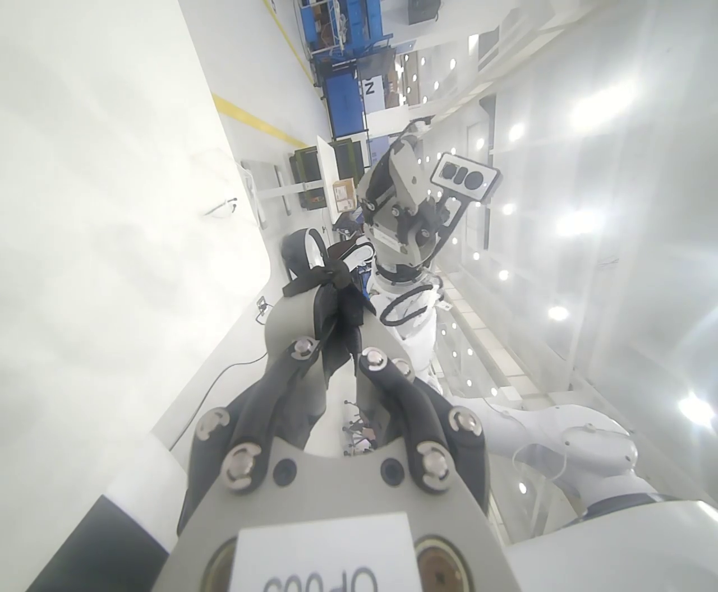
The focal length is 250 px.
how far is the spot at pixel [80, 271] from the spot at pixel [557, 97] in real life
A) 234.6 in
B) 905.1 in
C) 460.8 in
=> A)
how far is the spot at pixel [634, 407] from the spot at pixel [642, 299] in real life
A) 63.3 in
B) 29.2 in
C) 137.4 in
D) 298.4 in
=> A)
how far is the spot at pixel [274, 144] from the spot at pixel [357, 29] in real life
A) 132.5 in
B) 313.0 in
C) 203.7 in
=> A)
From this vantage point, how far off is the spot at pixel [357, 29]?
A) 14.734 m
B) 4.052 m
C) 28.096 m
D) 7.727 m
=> B)
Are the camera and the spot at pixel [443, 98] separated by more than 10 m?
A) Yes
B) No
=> B)
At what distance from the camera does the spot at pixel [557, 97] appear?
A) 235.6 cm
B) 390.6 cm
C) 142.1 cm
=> B)
